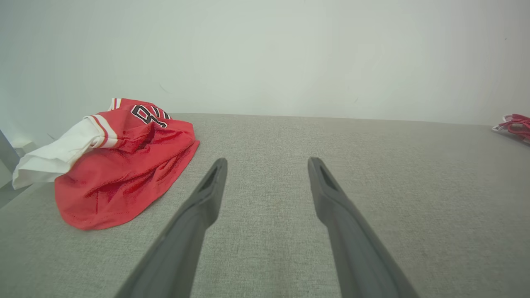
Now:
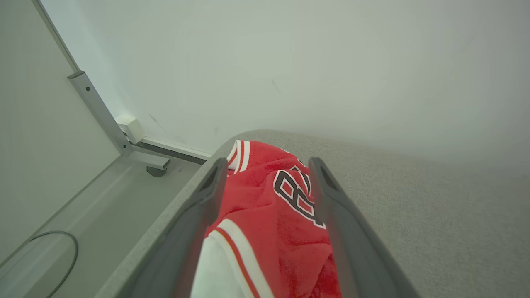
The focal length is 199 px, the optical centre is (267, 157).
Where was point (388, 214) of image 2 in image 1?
[214, 128]
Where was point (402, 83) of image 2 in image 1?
[241, 74]
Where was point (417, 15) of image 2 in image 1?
[235, 32]
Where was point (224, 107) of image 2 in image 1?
hidden
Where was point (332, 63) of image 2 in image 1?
[195, 65]
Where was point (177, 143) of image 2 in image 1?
hidden
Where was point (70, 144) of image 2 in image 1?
out of view
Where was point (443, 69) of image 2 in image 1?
[260, 62]
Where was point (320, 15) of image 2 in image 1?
[179, 34]
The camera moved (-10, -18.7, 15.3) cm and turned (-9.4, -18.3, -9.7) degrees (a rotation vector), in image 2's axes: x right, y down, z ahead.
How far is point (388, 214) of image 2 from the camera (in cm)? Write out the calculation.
Match in image 1: (214, 128)
Lens distortion: small
With the camera's turn undone = (214, 128) rotated by (9.4, 18.3, 9.7) degrees = (286, 91)
Shift in y = 91 − 214 = -123 px
Pixels from centre = 91 − 157 = -66 px
Depth = (focal length × move down − pixels from centre × move ahead) ÷ shift = (199 × (-18.7) − (-66) × 15.3) ÷ (-123) = (-3721.3 − (-1009.8)) ÷ (-123) = -2711.5 ÷ (-123) = 22.0 cm
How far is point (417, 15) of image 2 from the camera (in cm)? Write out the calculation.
Match in image 1: (235, 32)
Lens distortion: too large to triangulate
Depth by eye ≈ 29.7 cm
